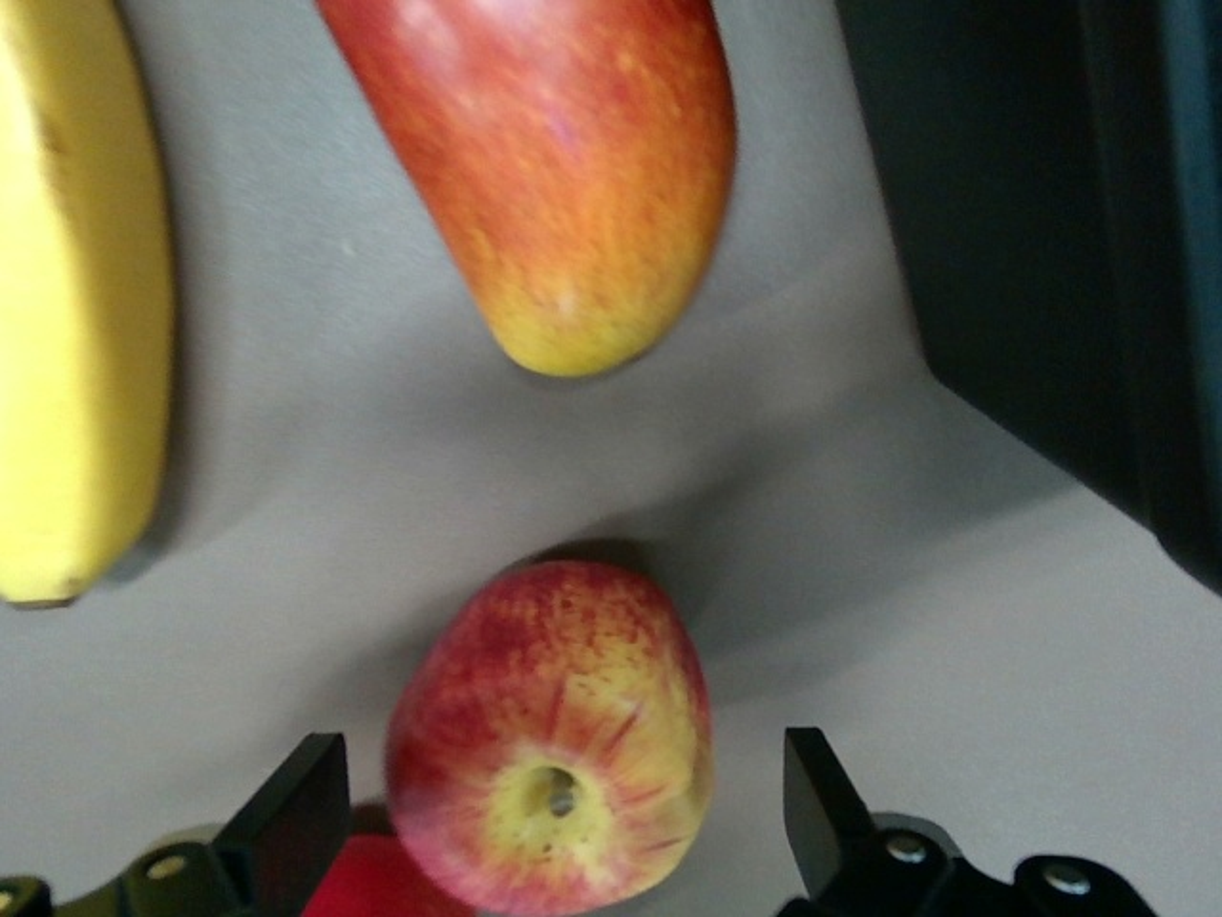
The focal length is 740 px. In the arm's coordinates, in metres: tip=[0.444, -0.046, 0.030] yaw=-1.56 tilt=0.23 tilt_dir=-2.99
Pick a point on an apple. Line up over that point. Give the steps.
Apple: pixel (550, 755)
Spot straight below the gripper: (570, 746)
Offset right in the image ~ -0.003 m
Offset up in the image ~ 0.012 m
Image right, in the arm's axes = (cos(yaw), sin(yaw)) = (cos(-1.56), sin(-1.56)) = (0.011, -1.000)
Image up, in the arm's axes = (-sin(yaw), cos(yaw)) = (1.000, 0.011)
Move = offset right * image right + offset up * image up = -0.003 * (0.011, -1.000) + 0.012 * (1.000, 0.011) = (0.012, 0.003) m
Goal = tip + move = (0.444, -0.046) + (0.012, 0.003) = (0.456, -0.043) m
Length of the move = sqrt(0.012**2 + 0.003**2) = 0.012 m
Already lined up (within 0.02 m)? 0.012 < 0.02, so yes
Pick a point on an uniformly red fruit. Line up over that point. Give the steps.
Uniformly red fruit: pixel (373, 889)
Spot straight below the gripper: (570, 746)
Offset right in the image ~ -0.053 m
Offset up in the image ~ -0.048 m
Image right, in the arm's axes = (cos(yaw), sin(yaw)) = (cos(-1.56), sin(-1.56)) = (0.011, -1.000)
Image up, in the arm's axes = (-sin(yaw), cos(yaw)) = (1.000, 0.011)
Move = offset right * image right + offset up * image up = -0.053 * (0.011, -1.000) + (-0.048) * (1.000, 0.011) = (-0.049, 0.052) m
Goal = tip + move = (0.444, -0.046) + (-0.049, 0.052) = (0.395, 0.006) m
Length of the move = sqrt((-0.049)**2 + 0.052**2) = 0.071 m
Already lined up (within 0.02 m)? 0.071 >= 0.02, so no
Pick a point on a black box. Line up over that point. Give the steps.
Black box: pixel (1070, 251)
Spot straight below the gripper: (570, 746)
Offset right in the image ~ 0.073 m
Offset up in the image ~ 0.105 m
Image right, in the arm's axes = (cos(yaw), sin(yaw)) = (cos(-1.56), sin(-1.56)) = (0.011, -1.000)
Image up, in the arm's axes = (-sin(yaw), cos(yaw)) = (1.000, 0.011)
Move = offset right * image right + offset up * image up = 0.073 * (0.011, -1.000) + 0.105 * (1.000, 0.011) = (0.106, -0.072) m
Goal = tip + move = (0.444, -0.046) + (0.106, -0.072) = (0.550, -0.118) m
Length of the move = sqrt(0.106**2 + (-0.072)**2) = 0.128 m
Already lined up (within 0.02 m)? 0.128 >= 0.02, so no
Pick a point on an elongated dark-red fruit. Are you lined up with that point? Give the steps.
Elongated dark-red fruit: pixel (556, 172)
Spot straight below the gripper: (570, 746)
Offset right in the image ~ 0.003 m
Offset up in the image ~ 0.118 m
Image right, in the arm's axes = (cos(yaw), sin(yaw)) = (cos(-1.56), sin(-1.56)) = (0.011, -1.000)
Image up, in the arm's axes = (-sin(yaw), cos(yaw)) = (1.000, 0.011)
Move = offset right * image right + offset up * image up = 0.003 * (0.011, -1.000) + 0.118 * (1.000, 0.011) = (0.118, -0.002) m
Goal = tip + move = (0.444, -0.046) + (0.118, -0.002) = (0.562, -0.048) m
Length of the move = sqrt(0.118**2 + (-0.002)**2) = 0.118 m
Lined up (within 0.02 m)? 0.118 >= 0.02, so no
